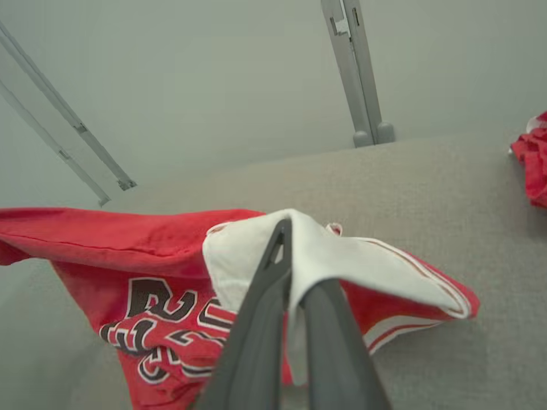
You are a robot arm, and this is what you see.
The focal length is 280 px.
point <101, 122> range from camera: 0.978 meters
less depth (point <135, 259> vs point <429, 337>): point <429, 337>
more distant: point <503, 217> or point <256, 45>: point <256, 45>
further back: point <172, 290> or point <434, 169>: point <434, 169>
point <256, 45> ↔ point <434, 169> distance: 0.510 meters
